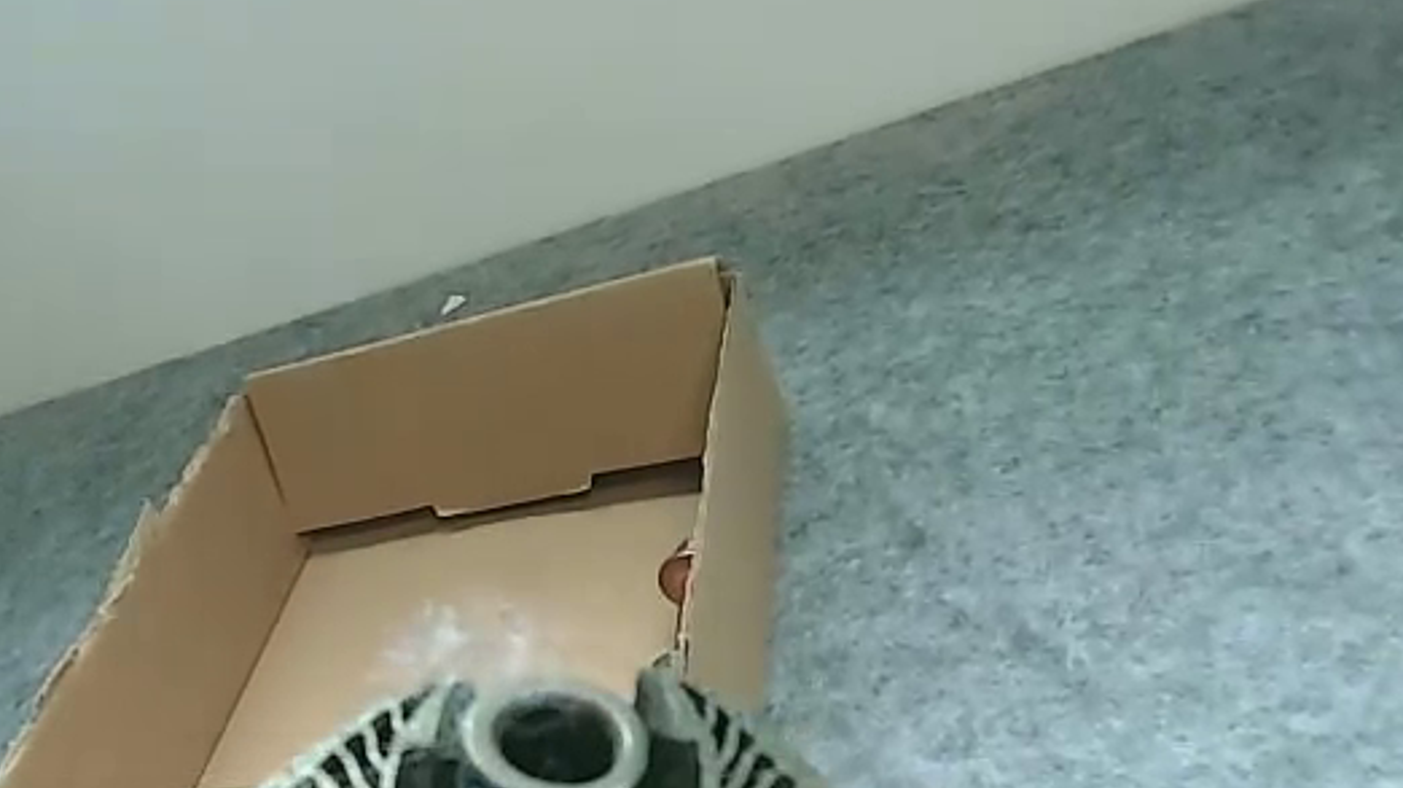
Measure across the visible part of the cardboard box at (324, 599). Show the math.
Physical size ≈ 18.2 cm
Edge pixels: (41, 695), (780, 447)
Apparent size = √((780 − 41)² + (695 − 447)²) = 780 px
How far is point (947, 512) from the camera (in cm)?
28.2
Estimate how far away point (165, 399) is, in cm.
50.1
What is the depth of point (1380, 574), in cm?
22.8
